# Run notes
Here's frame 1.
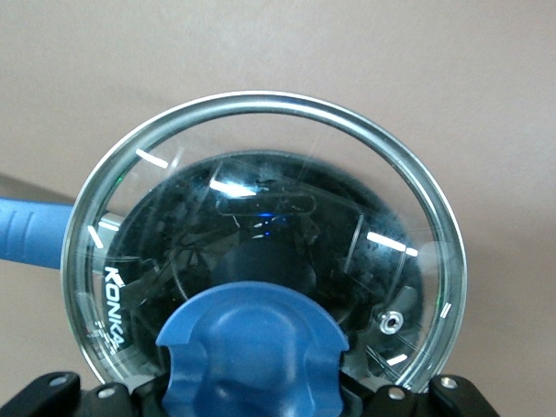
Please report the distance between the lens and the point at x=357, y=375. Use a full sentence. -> From the viewpoint of this photo, the point at x=357, y=375 is 16.2 centimeters away.
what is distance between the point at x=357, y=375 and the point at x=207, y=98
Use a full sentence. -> The point at x=207, y=98 lies at a distance from the point at x=357, y=375 of about 14.7 centimeters.
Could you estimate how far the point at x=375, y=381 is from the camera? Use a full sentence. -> The estimated depth of the point at x=375, y=381 from the camera is 11.4 centimeters.
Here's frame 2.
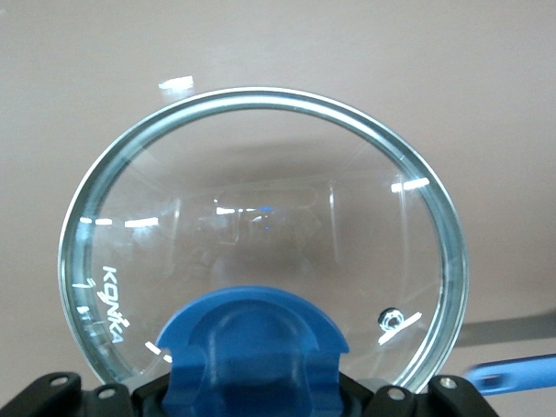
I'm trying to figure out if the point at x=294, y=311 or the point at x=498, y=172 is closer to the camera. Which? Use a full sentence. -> Out of the point at x=294, y=311 and the point at x=498, y=172, closest to the camera is the point at x=294, y=311.
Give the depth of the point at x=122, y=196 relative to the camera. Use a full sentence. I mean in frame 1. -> The distance between the lens and the point at x=122, y=196 is 17.7 centimeters.
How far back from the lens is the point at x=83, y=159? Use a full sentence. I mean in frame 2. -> The z-distance from the camera to the point at x=83, y=159 is 34.2 centimeters.
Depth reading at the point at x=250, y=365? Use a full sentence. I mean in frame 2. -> The point at x=250, y=365 appears at a camera distance of 12.0 centimeters.
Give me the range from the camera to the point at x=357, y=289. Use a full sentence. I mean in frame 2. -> The point at x=357, y=289 sits 35.9 centimeters from the camera.
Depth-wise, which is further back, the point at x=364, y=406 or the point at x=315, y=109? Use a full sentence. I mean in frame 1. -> Depth comparison of the point at x=364, y=406 and the point at x=315, y=109: the farther is the point at x=315, y=109.
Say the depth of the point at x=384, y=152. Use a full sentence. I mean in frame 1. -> The depth of the point at x=384, y=152 is 16.9 centimeters.
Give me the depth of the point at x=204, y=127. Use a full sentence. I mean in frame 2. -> The camera's distance to the point at x=204, y=127 comes out to 33.3 centimeters.
